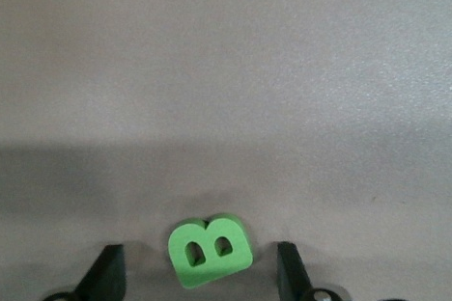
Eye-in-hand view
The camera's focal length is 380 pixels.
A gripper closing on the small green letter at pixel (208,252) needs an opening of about 3.4 centimetres.
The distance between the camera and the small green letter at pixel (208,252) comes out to 15.0 centimetres.
